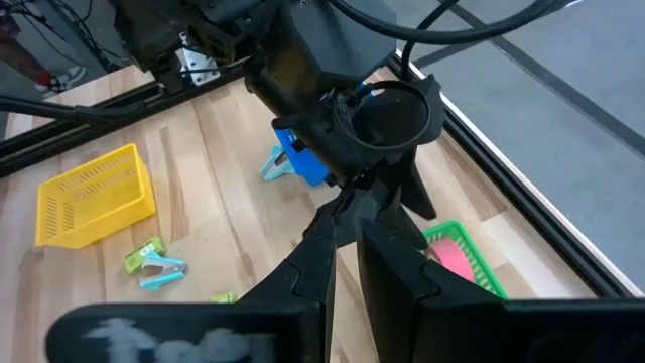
(1) Report the depth value at pixel <79, 74>. Use cm. Reply in plain English.
Solution: Pixel <79, 74> lies at roughly 165.5 cm from the camera.
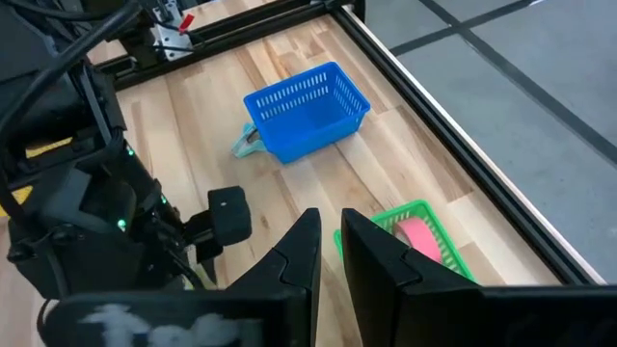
(2) Report the depth value at pixel <26, 330>. Use cm. Reply in plain English.
Solution: Pixel <26, 330> lies at roughly 37.6 cm from the camera.
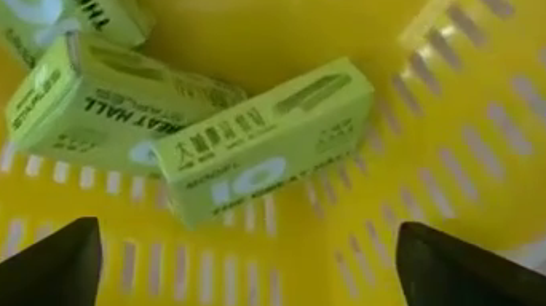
(3) Report the depth value at pixel <262, 31>. Use cm. Reply in plain English.
Solution: Pixel <262, 31> lies at roughly 17.1 cm from the camera.
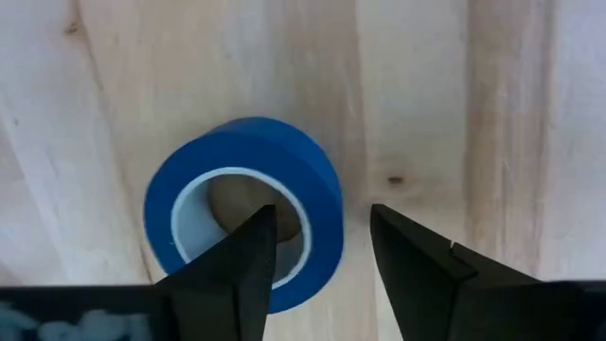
(4) Report the depth value at pixel <421, 59>. Use cm. Reply in plain English.
Solution: Pixel <421, 59> lies at roughly 9.5 cm from the camera.
